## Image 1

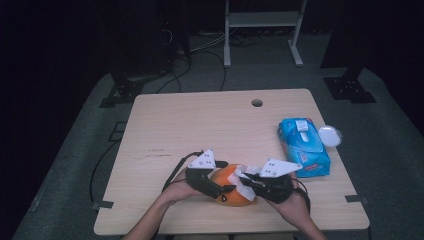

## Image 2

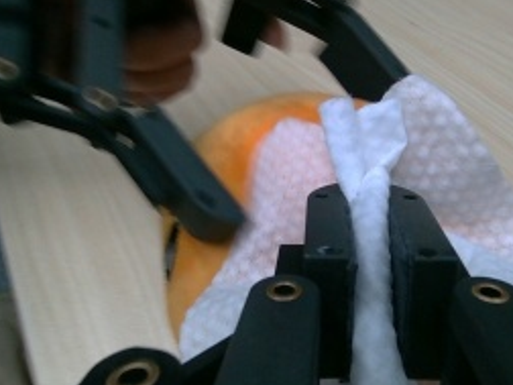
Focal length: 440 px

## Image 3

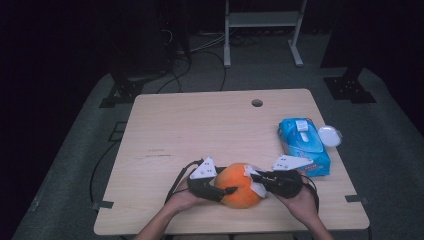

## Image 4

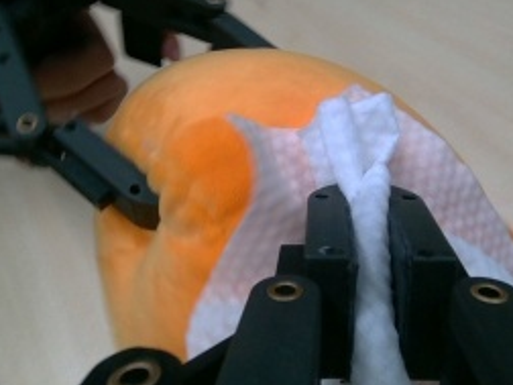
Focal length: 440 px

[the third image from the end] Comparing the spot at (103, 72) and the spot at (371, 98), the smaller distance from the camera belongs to the spot at (103, 72).
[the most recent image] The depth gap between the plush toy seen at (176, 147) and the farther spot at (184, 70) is 25 mm.
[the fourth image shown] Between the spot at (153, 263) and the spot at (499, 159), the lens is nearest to the spot at (153, 263).
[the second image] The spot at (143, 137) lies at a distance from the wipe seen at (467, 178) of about 88 mm.
